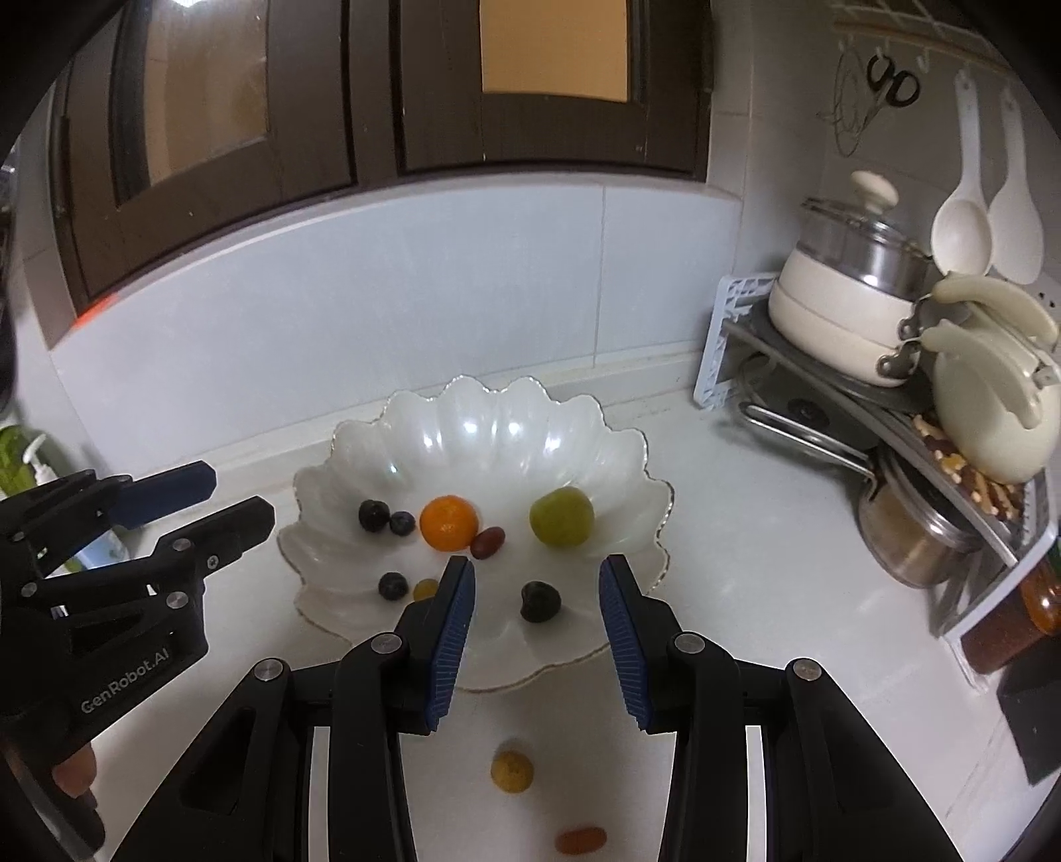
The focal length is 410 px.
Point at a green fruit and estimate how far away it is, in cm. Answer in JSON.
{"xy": [561, 516], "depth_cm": 29.1}
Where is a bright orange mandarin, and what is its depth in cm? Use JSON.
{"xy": [447, 519], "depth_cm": 29.7}
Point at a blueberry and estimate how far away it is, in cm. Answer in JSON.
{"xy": [373, 513], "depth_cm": 31.3}
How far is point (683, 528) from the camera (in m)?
0.34
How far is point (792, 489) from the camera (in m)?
0.37
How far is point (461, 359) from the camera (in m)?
0.38
